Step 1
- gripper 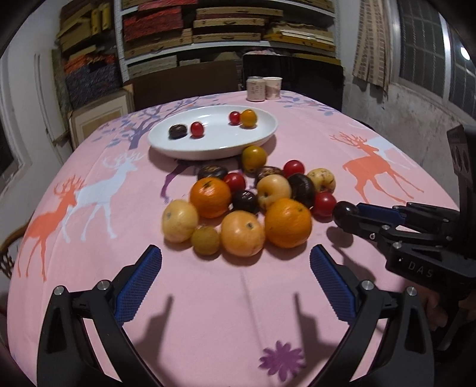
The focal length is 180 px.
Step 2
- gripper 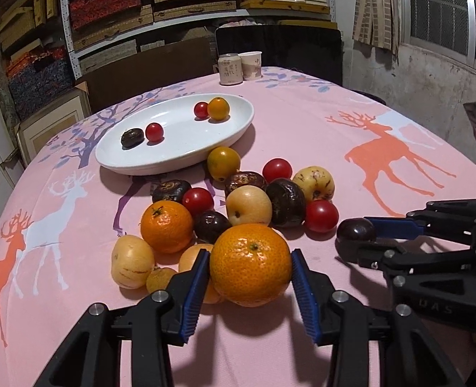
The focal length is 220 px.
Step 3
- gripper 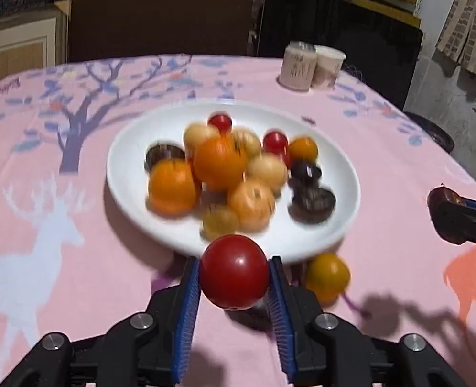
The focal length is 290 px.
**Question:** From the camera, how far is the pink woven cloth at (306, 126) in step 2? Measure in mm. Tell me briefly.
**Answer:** Roughly 331 millimeters from the viewpoint.

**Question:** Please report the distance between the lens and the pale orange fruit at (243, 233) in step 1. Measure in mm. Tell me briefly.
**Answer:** 155 millimeters.

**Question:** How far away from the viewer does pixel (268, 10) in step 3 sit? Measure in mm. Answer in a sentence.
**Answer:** It's roughly 1113 millimeters from the lens.

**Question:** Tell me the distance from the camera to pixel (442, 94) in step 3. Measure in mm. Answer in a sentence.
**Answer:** Pixel (442, 94) in step 3 sits about 1348 millimeters away.

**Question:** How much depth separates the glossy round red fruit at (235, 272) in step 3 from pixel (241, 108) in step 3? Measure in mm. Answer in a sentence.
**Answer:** The gap is 279 millimeters.

